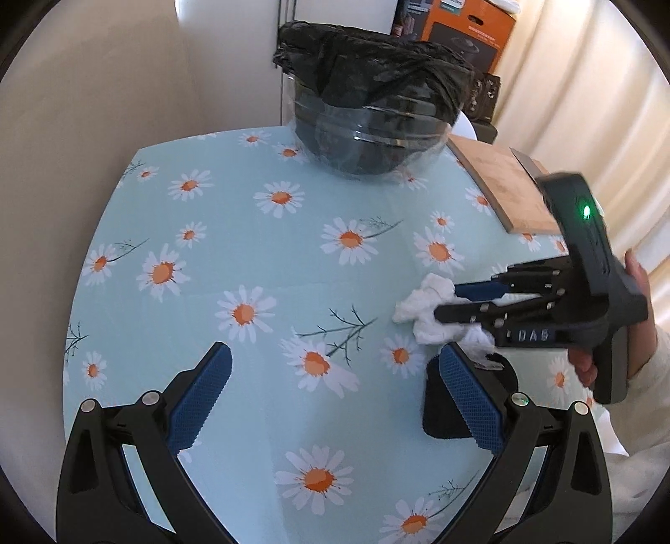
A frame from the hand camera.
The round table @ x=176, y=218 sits 0.26 metres from the camera.
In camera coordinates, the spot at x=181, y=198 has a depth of 0.28 metres.
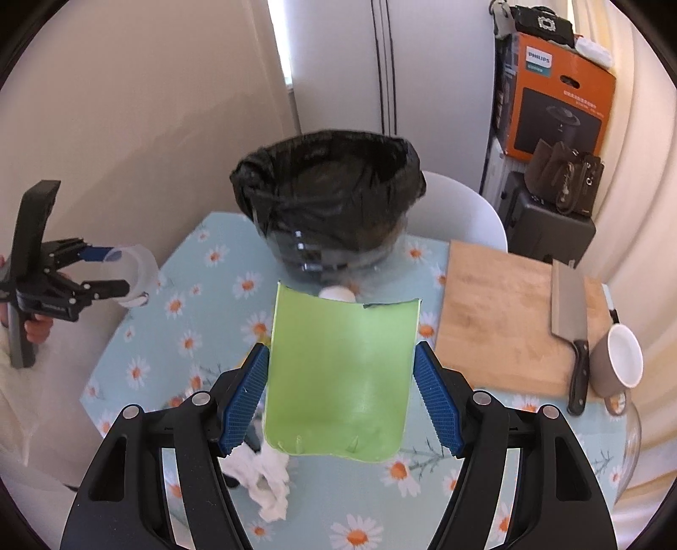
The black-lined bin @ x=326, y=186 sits 0.47 metres from the camera.
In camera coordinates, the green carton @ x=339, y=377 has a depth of 0.11 metres.
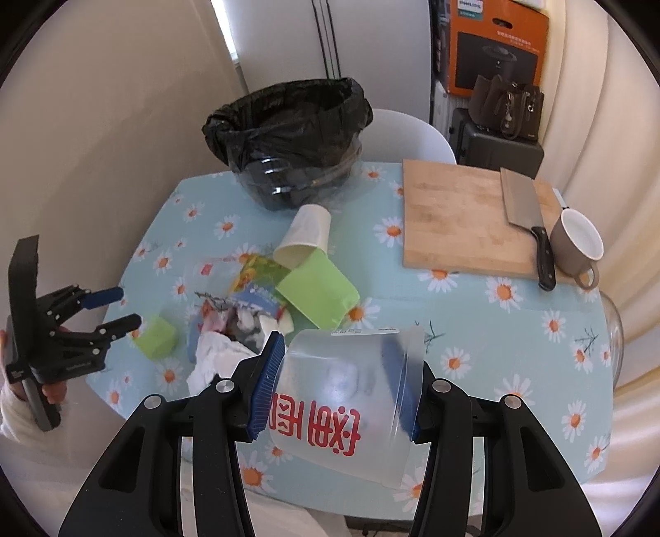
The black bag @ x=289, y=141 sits 0.28 metres from the camera.
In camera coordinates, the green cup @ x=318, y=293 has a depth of 0.30 metres.
